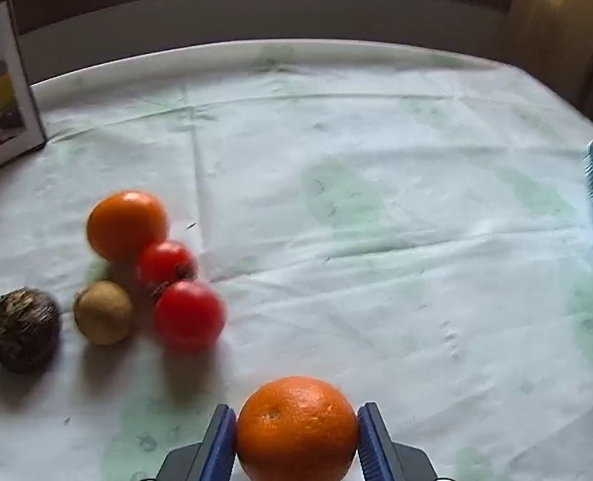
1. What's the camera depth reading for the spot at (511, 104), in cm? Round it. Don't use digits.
thirty-eight centimetres
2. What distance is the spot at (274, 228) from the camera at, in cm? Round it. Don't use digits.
twenty-one centimetres
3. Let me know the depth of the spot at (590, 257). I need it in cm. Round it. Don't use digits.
twenty-one centimetres
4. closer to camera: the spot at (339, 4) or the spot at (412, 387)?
the spot at (412, 387)
